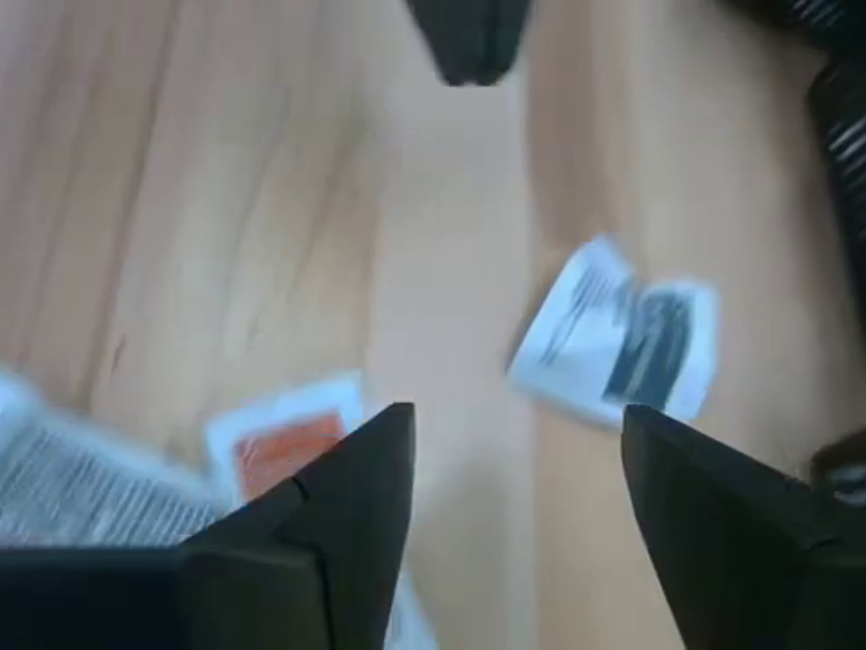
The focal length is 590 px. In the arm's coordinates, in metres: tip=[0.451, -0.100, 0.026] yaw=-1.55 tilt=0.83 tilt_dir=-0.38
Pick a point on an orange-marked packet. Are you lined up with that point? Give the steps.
Orange-marked packet: pixel (294, 443)
Spot straight below the gripper: (454, 454)
Error right in the image ≈ -0.037 m
Error up in the image ≈ 0.000 m
Image right, in the arm's axes = (cos(yaw), sin(yaw)) = (cos(-1.55), sin(-1.55)) = (0.021, -1.000)
Image up, in the arm's axes = (-sin(yaw), cos(yaw)) = (1.000, 0.021)
Move = error right × image right + error up × image up = -0.037 × (0.021, -1.000) + 0.000 × (1.000, 0.021) = (-0.001, 0.037) m
Goal = tip + move = (0.451, -0.100) + (-0.001, 0.037) = (0.450, -0.063) m
Length of the move = √((-0.001)² + 0.037²) = 0.037 m
Lined up (within 0.02 m)? 0.037 ≥ 0.02, so no
